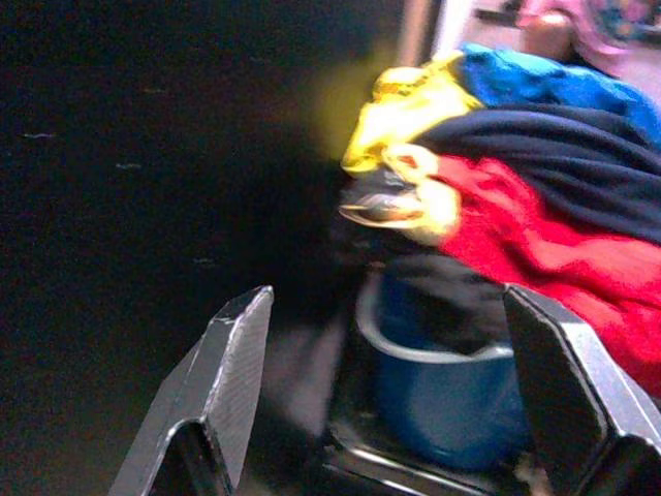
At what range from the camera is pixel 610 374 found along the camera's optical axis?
0.07m

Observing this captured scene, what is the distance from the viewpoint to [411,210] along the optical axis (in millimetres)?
334

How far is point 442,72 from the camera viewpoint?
0.56 meters

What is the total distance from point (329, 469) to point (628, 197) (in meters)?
0.50

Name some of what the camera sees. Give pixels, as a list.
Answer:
- blue bucket [445, 403]

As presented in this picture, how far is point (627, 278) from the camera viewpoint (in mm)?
329

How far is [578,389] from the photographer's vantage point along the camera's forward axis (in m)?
0.07

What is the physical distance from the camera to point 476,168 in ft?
1.39

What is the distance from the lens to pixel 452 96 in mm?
531

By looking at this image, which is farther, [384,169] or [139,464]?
[384,169]

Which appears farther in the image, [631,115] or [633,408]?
[631,115]

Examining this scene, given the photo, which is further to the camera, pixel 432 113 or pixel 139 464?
pixel 432 113

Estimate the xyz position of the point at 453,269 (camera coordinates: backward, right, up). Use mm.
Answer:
(-326, 93, -16)

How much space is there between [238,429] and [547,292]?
30.6cm

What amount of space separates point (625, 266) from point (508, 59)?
0.30m

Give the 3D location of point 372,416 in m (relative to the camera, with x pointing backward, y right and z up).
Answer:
(-0.594, 0.054, -0.238)

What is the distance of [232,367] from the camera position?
0.257 feet

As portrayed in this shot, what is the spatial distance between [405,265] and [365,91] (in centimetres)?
29.1
